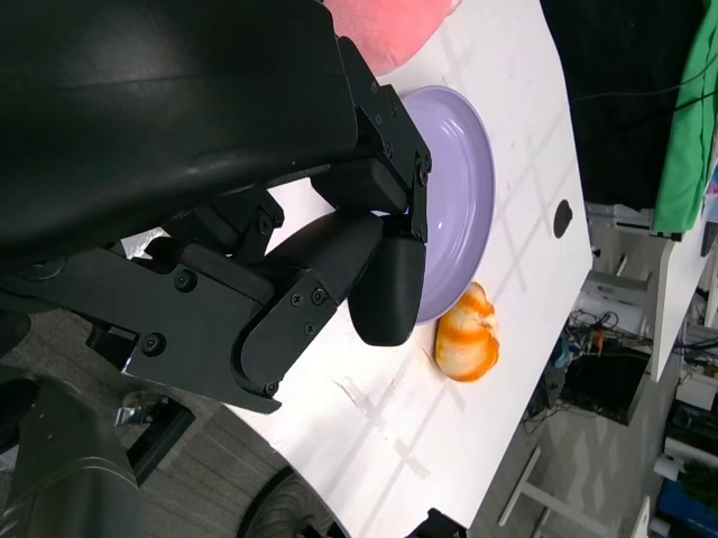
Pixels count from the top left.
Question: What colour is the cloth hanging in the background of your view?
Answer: The cloth is green.

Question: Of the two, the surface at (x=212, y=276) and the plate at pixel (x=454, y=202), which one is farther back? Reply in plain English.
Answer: Checking the surface at (x=212, y=276) against the plate at pixel (x=454, y=202), the farther from the camera turns out to be the plate at pixel (x=454, y=202).

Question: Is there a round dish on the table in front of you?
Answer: Yes, there is a round dish on the table.

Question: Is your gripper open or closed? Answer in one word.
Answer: Open

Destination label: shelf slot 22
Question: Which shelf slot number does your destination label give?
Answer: The label gives shelf slot 22.

